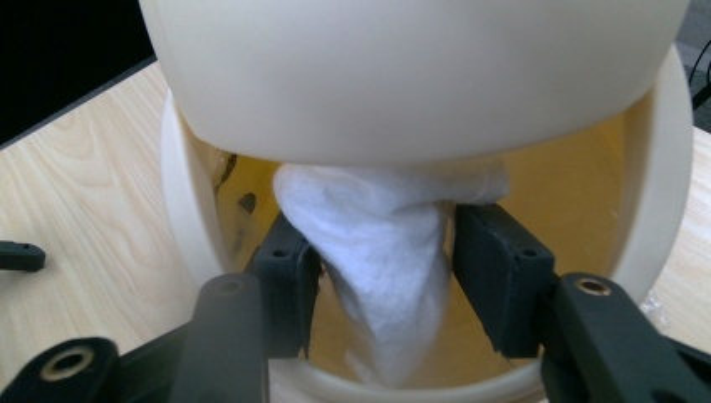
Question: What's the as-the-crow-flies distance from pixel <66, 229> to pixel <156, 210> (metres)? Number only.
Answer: 0.071

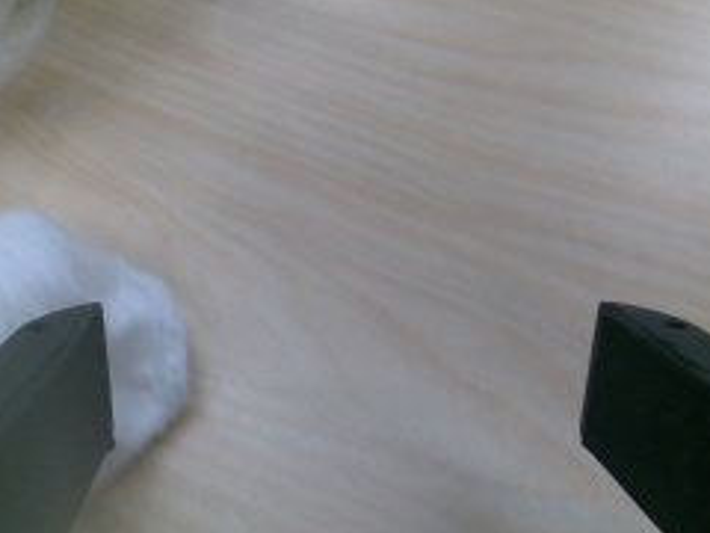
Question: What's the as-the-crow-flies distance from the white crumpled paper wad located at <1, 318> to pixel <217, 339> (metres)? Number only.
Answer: 0.054

